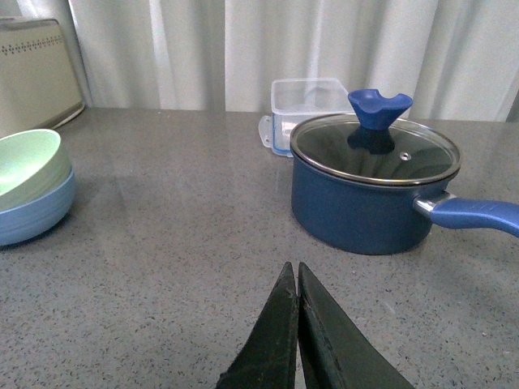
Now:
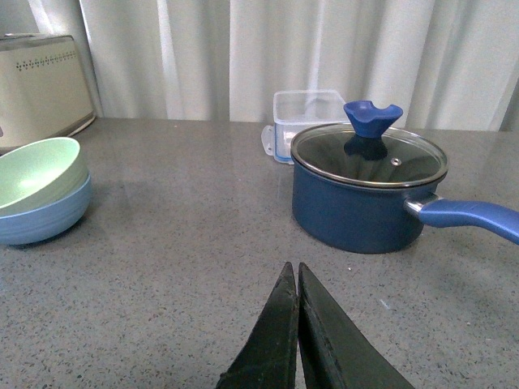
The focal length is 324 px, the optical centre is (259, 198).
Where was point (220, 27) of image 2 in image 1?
[214, 11]
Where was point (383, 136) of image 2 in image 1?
[391, 128]
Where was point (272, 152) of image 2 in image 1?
[270, 144]
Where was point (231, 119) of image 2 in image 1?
[227, 109]
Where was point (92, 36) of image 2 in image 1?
[78, 20]
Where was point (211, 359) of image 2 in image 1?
[202, 377]
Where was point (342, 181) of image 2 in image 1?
[346, 177]
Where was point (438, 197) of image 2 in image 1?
[450, 195]
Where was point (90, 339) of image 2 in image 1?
[70, 354]
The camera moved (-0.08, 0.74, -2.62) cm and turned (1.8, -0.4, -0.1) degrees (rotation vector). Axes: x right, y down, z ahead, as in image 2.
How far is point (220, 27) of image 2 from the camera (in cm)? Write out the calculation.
Same point in image 1: (214, 11)
Lens distortion: small
Corrected for the turn = (214, 11) rotated by (-1.8, 0.4, 0.1) degrees = (217, 24)
Shift in x = 217 - 220 = -3 px, too small to triangulate
Depth by eye ~ 64.9 cm
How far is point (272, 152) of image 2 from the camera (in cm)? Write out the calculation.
Same point in image 1: (270, 144)
Lens distortion: small
Corrected for the turn = (270, 144) rotated by (-1.8, 0.4, 0.1) degrees = (272, 154)
Shift in y = 154 - 152 = 2 px, too small to triangulate
Depth by eye ~ 56.6 cm
